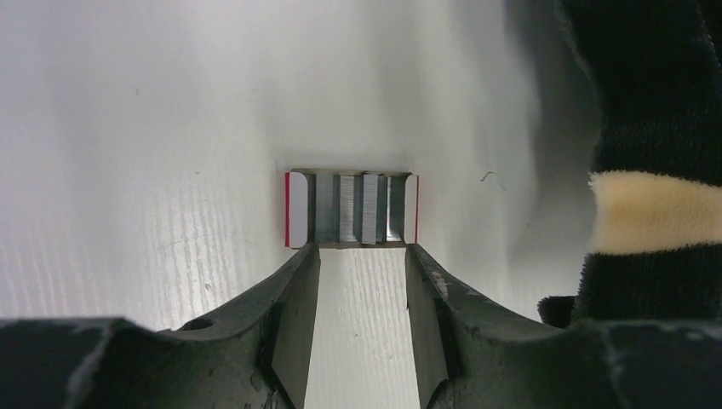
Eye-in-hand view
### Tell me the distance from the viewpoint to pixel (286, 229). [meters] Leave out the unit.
0.191

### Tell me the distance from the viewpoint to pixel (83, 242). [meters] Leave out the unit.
0.172

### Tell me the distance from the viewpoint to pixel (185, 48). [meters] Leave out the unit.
0.178

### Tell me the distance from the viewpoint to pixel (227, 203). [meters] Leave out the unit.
0.186

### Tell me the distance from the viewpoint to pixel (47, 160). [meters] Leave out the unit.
0.167

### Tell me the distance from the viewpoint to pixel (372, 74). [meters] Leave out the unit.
0.200

